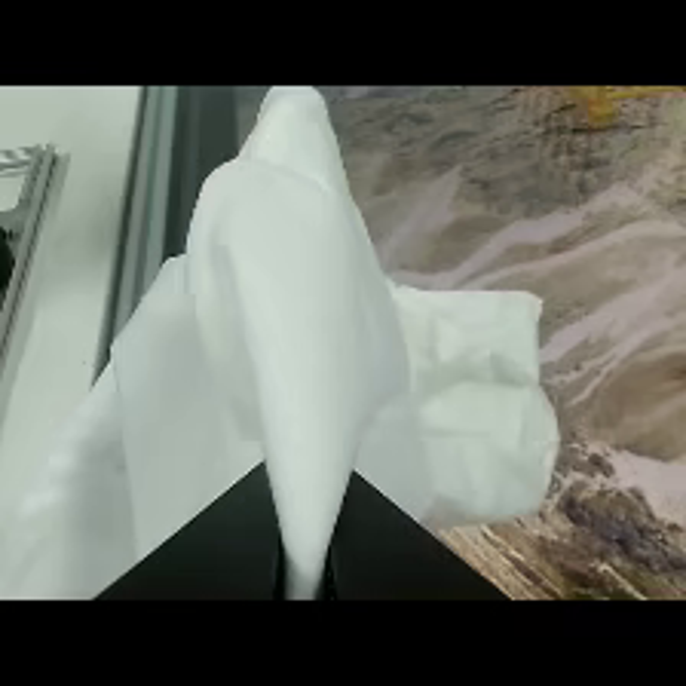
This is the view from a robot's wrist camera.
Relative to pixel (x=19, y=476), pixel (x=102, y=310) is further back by ten centimetres.
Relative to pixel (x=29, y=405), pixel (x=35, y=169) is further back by twenty-one centimetres.
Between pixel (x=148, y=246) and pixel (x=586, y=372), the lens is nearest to pixel (x=586, y=372).
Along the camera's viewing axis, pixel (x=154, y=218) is sixty-seven centimetres out.
